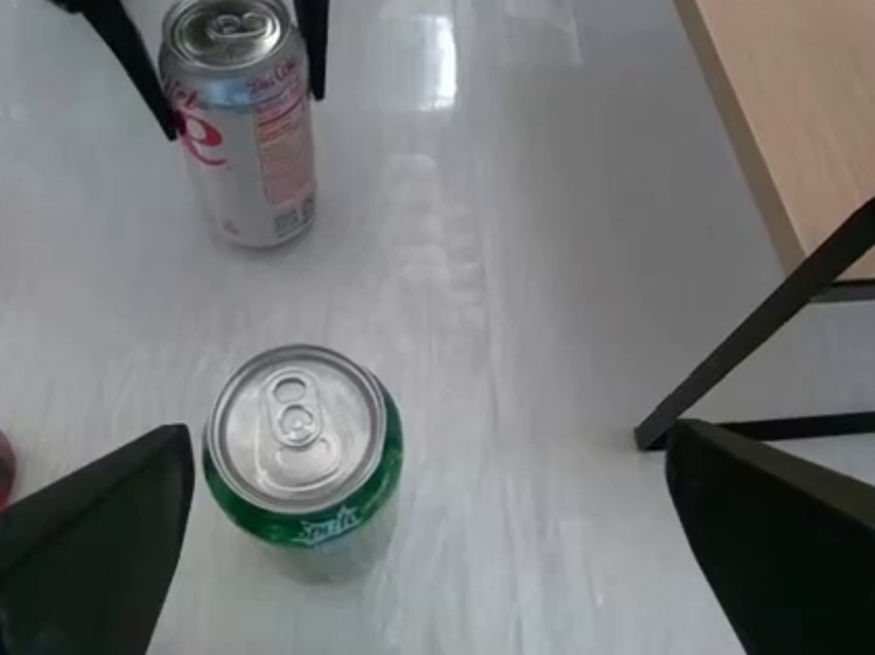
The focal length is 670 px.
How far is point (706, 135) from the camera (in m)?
0.426
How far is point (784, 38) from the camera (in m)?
0.250
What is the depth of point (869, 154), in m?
0.226
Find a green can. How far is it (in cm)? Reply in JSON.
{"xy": [303, 444], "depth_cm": 20.4}
